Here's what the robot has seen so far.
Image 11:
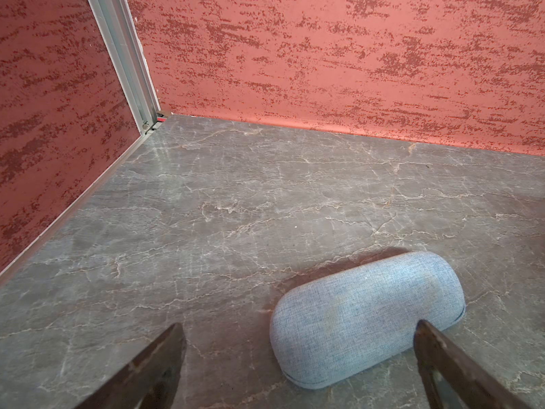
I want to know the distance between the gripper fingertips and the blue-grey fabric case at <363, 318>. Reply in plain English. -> The blue-grey fabric case at <363, 318> sits 89 mm from the gripper's fingertips.
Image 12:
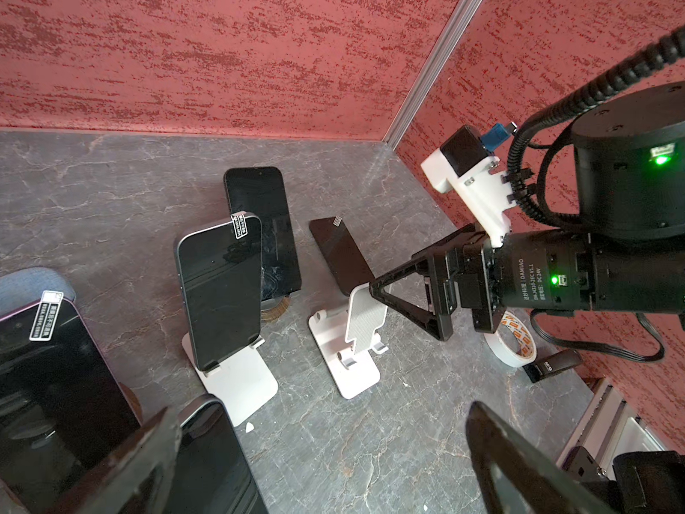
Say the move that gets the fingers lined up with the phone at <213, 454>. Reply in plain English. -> In the plane normal to the approach direction, the tool must move to align with the phone at <213, 454> by 61 mm to the left and 81 mm down.
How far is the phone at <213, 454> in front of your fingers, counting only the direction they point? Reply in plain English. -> In the gripper's forward direction, the gap from the tips to the phone at <213, 454> measures 39 mm.
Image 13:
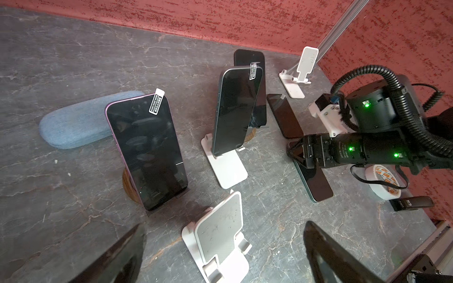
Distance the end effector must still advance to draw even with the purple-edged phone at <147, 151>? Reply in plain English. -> The remaining forward travel before the fingers are even with the purple-edged phone at <147, 151> is 118 mm.
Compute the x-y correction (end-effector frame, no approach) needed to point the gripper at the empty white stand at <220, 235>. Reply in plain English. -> Lining the jaws up with the empty white stand at <220, 235> requires a translation of 3 mm to the left and 90 mm down.
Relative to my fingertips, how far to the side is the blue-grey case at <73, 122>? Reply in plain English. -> Seen from the wrist camera, the blue-grey case at <73, 122> is offset from the fingertips by 235 mm to the left.
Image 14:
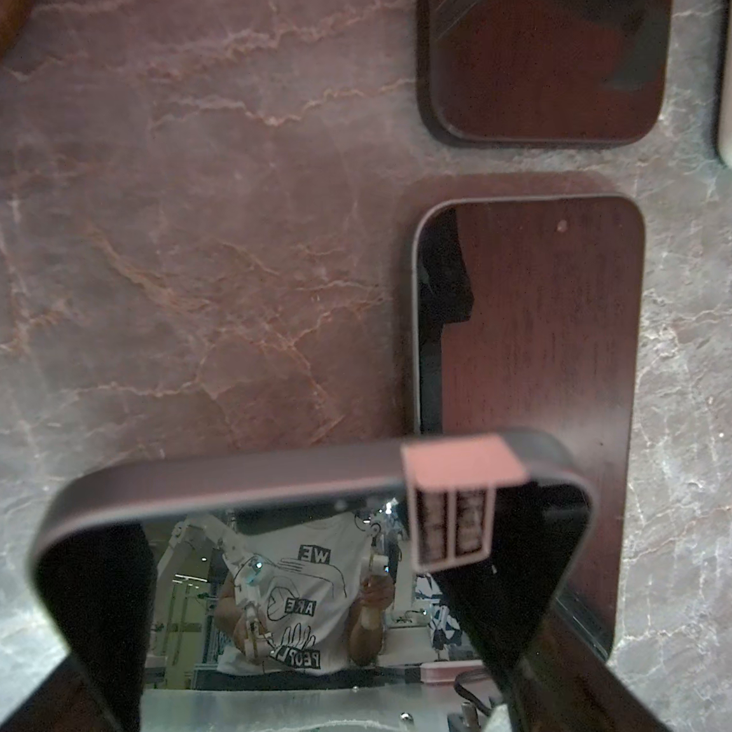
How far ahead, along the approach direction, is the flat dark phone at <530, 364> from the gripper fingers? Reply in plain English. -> Along the gripper's pointing direction, the flat dark phone at <530, 364> lies ahead of the fingertips by 43 mm.
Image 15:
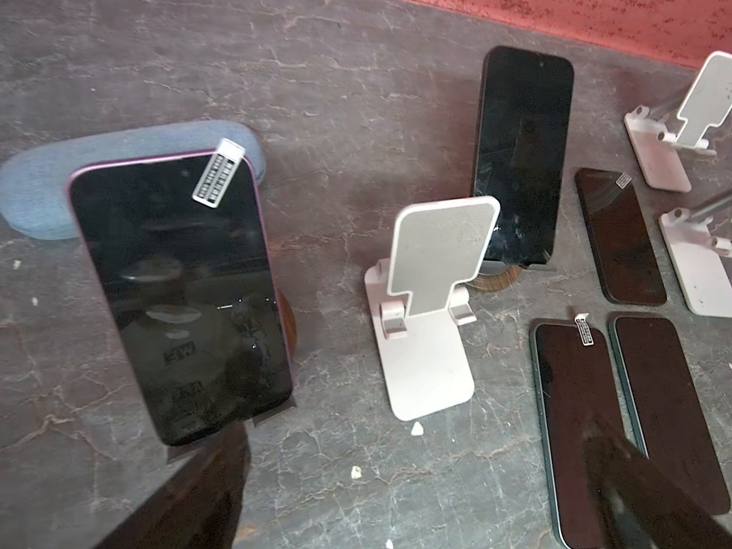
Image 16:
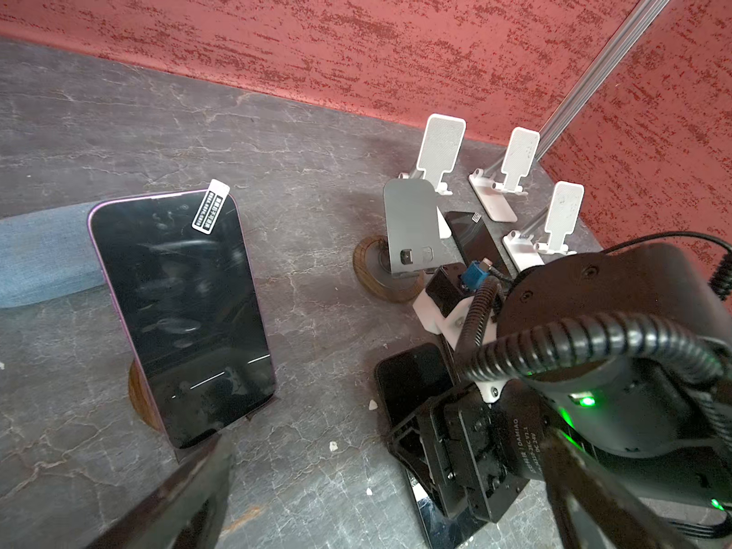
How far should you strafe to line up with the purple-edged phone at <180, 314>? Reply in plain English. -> Seen from the wrist camera, the purple-edged phone at <180, 314> is offset from the fingertips by 120 mm to the left.
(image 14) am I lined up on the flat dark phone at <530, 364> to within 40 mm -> no
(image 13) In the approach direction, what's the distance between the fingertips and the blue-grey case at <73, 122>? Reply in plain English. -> Counting only the direction the gripper points, the blue-grey case at <73, 122> is ahead of the jaw tips by 177 mm.
